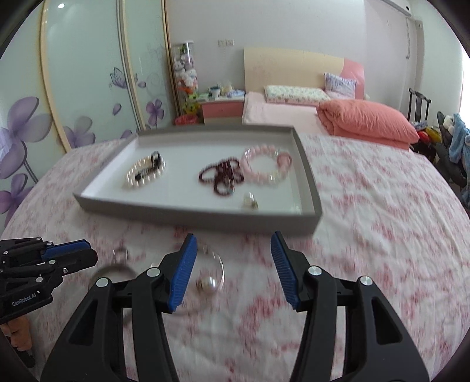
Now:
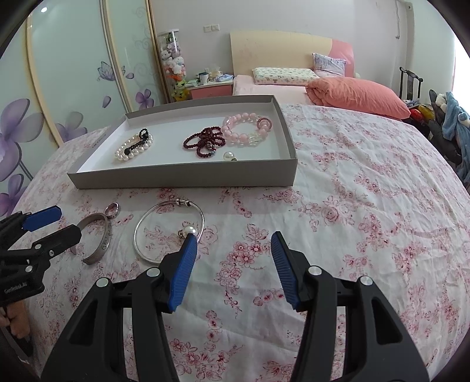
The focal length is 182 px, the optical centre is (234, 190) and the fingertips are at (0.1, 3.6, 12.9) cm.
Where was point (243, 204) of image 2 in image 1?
[264, 253]
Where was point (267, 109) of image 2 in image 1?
[286, 141]
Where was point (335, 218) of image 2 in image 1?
[352, 270]
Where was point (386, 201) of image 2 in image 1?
[399, 248]
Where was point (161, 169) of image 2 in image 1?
[177, 210]
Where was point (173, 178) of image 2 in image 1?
[189, 219]
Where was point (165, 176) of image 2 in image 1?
[181, 216]
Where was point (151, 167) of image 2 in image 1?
[166, 207]
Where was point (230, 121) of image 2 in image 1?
[249, 156]
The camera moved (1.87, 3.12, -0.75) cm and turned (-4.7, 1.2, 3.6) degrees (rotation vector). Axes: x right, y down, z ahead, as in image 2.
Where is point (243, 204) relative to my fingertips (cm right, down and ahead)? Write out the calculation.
Same point in image 1: (264, 253)
Lens distortion: too large to triangulate
Depth ≈ 17.2 cm
Right of the camera = (x - centre x) · depth / focal length = (243 - 234) · 17.2 / 182 = 0.9 cm
Down from the camera = (y - centre y) · depth / focal length = (204 - 190) · 17.2 / 182 = 1.3 cm
From the fingertips = (right, down, depth) - fingertips = (0.9, 1.3, 17.2) - (0.1, 3.6, 12.9) = (0.8, -2.3, 4.3) cm
Between the fingers? no
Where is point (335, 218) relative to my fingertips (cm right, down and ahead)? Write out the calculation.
Same point in image 1: (352, 270)
Lens distortion: too large to triangulate
Depth ≈ 14.8 cm
Right of the camera ≈ 9.4 cm
Down from the camera ≈ 2.6 cm
From the fingertips = (right, down, depth) - fingertips = (9.4, 2.6, 14.8) - (0.1, 3.6, 12.9) = (9.3, -1.0, 1.9) cm
Between the fingers? no
